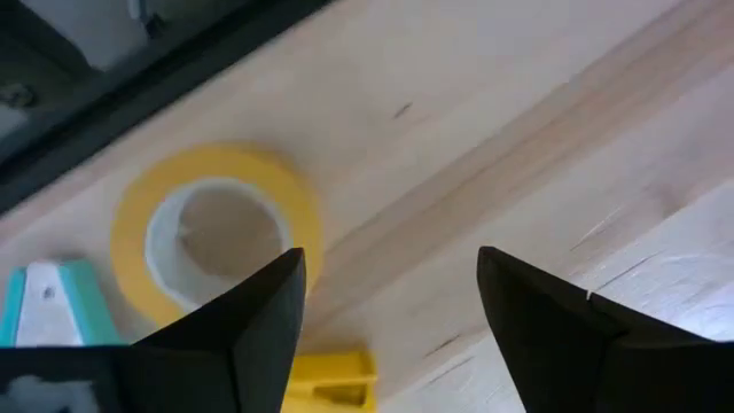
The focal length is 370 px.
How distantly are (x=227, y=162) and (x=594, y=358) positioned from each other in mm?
98

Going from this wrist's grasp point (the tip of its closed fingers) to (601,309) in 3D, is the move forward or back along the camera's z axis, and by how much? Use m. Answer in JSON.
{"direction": "back", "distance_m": 0.041}

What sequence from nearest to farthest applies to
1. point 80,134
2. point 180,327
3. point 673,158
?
point 180,327, point 80,134, point 673,158

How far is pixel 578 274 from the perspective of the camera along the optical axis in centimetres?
15.4

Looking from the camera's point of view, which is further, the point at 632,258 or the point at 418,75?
the point at 632,258

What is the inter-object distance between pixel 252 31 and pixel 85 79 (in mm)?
58

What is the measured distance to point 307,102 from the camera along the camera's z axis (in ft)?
0.425

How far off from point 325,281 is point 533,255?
8.4cm

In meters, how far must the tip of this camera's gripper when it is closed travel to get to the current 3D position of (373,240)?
0.034

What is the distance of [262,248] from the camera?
137mm

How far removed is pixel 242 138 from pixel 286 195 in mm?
32

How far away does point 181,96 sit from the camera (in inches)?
4.94

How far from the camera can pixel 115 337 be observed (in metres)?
0.132

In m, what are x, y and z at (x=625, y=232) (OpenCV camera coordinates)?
(0.108, 0.012, 0.152)

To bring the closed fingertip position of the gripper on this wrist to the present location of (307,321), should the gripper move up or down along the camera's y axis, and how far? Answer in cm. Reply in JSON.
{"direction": "down", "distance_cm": 2.8}

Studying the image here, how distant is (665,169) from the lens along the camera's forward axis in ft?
0.489

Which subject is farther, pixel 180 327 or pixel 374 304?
pixel 374 304

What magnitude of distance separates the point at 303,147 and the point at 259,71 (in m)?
0.029

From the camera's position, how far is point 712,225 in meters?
0.156

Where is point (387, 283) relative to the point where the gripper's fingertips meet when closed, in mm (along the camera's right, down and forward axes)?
(-2, 13, 37)

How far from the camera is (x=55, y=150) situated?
125 mm

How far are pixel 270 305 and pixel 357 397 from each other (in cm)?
8.4

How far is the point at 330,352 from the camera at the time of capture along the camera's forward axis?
0.149m

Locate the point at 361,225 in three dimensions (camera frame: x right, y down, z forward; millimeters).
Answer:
(-1, 8, 140)

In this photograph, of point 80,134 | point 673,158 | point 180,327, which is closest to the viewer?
point 180,327

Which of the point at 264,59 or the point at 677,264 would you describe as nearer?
the point at 264,59

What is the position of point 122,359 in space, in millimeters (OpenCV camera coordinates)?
(-24, 15, 37)
